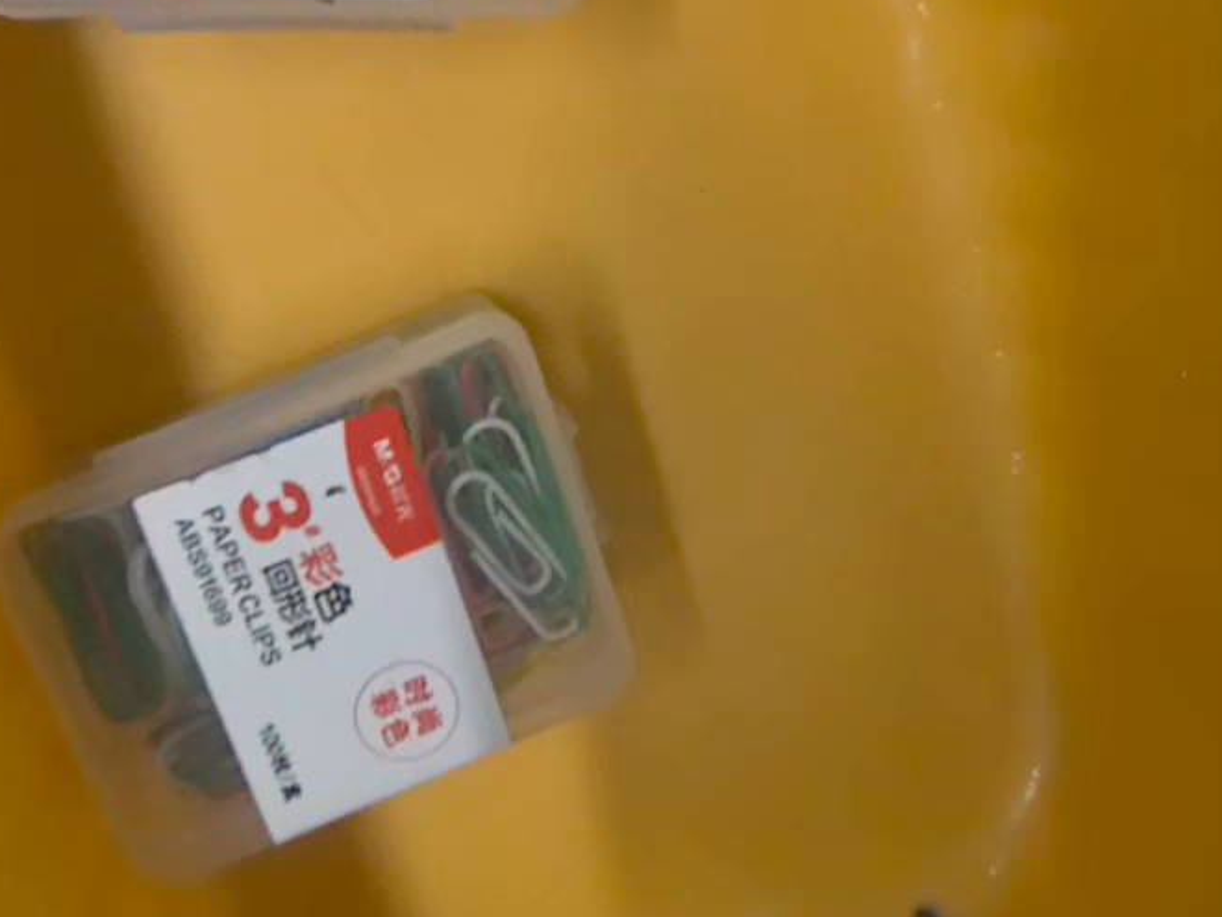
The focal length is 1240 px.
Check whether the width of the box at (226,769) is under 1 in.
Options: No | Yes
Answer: No
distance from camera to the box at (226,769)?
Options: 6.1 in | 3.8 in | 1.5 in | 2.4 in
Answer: 6.1 in
